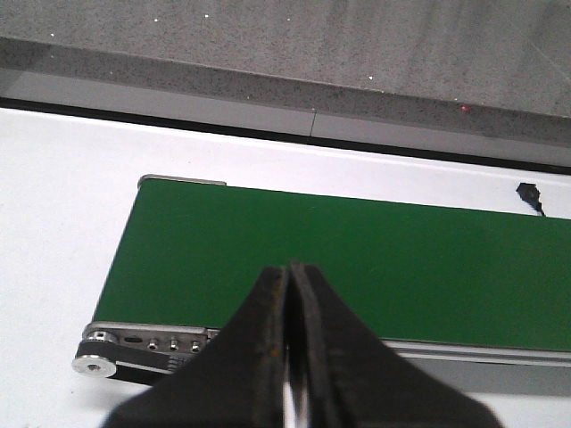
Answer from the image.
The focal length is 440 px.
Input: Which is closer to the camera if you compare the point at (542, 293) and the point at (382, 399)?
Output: the point at (382, 399)
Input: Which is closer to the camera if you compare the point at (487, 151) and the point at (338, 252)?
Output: the point at (338, 252)
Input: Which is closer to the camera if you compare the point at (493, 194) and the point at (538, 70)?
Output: the point at (493, 194)
